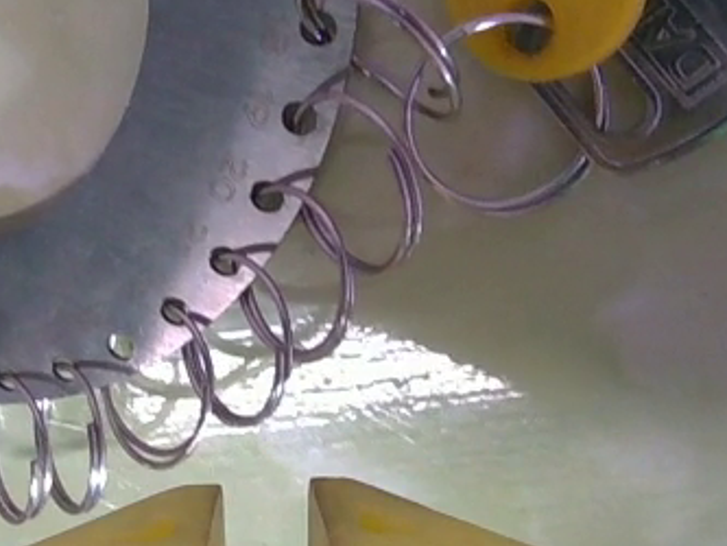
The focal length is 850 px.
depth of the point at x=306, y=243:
4.6 inches
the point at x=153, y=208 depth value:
4.6 inches
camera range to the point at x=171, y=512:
3.3 inches
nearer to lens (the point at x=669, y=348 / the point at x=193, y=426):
the point at x=669, y=348
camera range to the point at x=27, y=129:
4.7 inches
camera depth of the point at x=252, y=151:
4.4 inches
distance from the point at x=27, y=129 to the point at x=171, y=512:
2.5 inches
